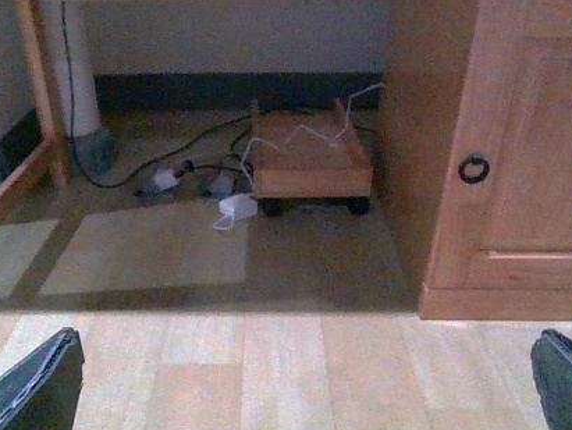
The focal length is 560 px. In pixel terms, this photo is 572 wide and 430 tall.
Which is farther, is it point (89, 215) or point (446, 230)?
point (89, 215)

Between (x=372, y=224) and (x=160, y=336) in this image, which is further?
(x=372, y=224)

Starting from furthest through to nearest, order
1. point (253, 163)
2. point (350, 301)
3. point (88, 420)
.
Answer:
1. point (253, 163)
2. point (350, 301)
3. point (88, 420)

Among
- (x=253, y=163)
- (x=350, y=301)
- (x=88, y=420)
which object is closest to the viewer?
(x=88, y=420)

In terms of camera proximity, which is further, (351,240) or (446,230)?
(351,240)

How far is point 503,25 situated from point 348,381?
1.712 feet

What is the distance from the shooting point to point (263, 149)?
52.75 inches

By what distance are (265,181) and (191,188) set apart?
0.187 m

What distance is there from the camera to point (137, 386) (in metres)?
0.786

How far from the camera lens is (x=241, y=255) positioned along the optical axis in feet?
3.527

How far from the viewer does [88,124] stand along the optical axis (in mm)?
1393

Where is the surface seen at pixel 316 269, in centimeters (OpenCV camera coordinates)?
(5.6, 10.2, 104.2)

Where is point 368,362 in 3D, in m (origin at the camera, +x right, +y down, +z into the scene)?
(0.123, 0.223, 0.840)

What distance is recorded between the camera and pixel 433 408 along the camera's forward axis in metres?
0.767

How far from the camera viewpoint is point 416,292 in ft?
3.124

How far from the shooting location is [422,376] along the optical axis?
0.816 metres

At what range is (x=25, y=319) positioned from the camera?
0.896m

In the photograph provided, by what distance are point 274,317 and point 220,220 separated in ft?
1.077

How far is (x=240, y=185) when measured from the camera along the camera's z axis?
132.5 centimetres

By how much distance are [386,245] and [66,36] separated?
2.832ft

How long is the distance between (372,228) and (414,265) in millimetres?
203

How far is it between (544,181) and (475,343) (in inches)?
10.54

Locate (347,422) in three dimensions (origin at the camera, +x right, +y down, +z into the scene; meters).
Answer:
(0.082, 0.279, 0.744)
